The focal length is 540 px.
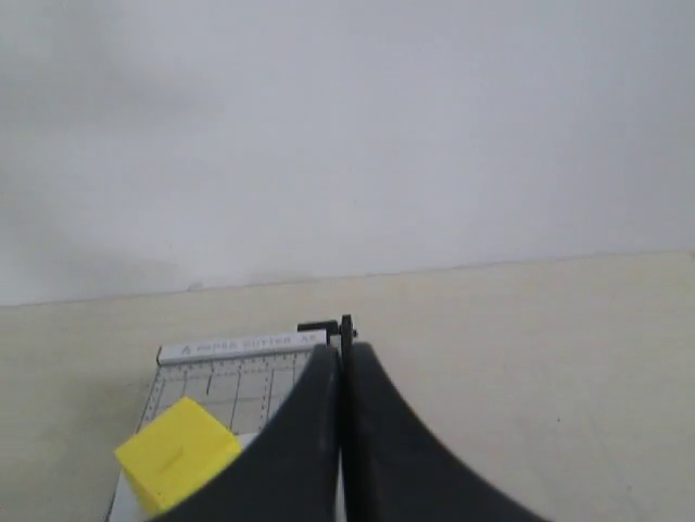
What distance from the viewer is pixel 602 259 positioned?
636mm

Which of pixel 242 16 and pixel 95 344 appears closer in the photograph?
pixel 242 16

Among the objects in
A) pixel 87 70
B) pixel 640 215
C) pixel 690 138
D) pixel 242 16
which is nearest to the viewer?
pixel 242 16

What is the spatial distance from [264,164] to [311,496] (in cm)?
52.6

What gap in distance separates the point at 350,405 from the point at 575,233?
59.0 cm

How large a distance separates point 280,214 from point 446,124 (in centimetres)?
20.8

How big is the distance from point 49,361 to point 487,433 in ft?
1.520

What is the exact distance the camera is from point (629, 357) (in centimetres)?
51.1

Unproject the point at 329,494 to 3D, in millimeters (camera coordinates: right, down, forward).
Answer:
(-2, 32, 66)

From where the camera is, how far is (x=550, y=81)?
0.519 metres

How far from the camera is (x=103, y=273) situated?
2.165 ft

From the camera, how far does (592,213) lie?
60.5 cm

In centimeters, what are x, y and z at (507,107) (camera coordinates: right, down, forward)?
(16.4, -12.3, 53.5)

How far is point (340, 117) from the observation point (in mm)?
543

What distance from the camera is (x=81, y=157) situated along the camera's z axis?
0.572 m

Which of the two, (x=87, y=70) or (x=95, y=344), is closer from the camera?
(x=87, y=70)

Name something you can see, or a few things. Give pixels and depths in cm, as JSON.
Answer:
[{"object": "board", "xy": [228, 382], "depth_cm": 48.8}, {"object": "cube", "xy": [174, 455], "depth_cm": 35.9}]

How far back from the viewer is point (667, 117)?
54.0 centimetres
